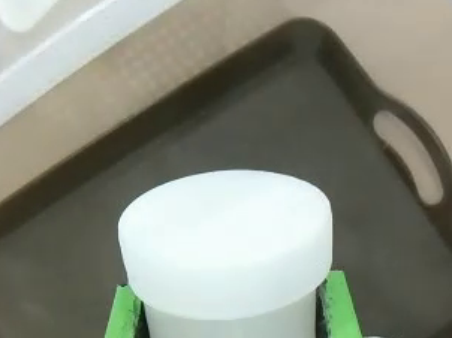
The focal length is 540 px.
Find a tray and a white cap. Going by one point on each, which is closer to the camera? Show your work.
Tray: at (30, 274), depth ≈ 42.8 cm
White cap: at (219, 244), depth ≈ 12.0 cm
Compare the depths: 12.0 < 42.8
Closer: white cap
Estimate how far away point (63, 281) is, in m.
0.425
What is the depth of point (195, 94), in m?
0.424
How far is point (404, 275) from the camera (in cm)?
40.0
